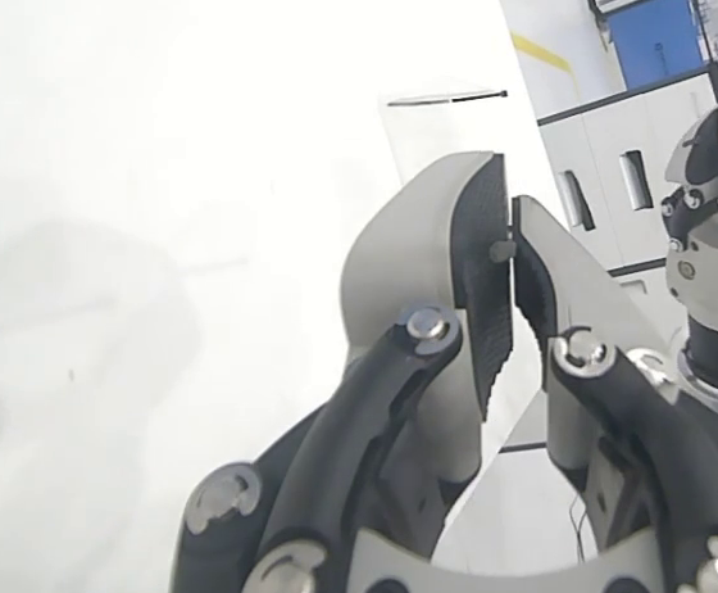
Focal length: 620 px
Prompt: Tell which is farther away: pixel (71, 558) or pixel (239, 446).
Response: Pixel (239, 446), it's more distant.

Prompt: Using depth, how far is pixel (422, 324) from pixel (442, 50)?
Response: That's roughly 39.9 cm.

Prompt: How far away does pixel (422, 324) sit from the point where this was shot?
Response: The camera is 9.5 cm from pixel (422, 324).

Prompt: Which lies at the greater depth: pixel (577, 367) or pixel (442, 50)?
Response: Pixel (442, 50), it's more distant.

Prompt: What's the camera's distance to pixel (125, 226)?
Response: 20.0 cm.

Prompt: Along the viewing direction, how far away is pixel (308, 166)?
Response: About 27.8 cm from the camera.

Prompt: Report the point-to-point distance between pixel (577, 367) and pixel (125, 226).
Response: About 15.8 cm.

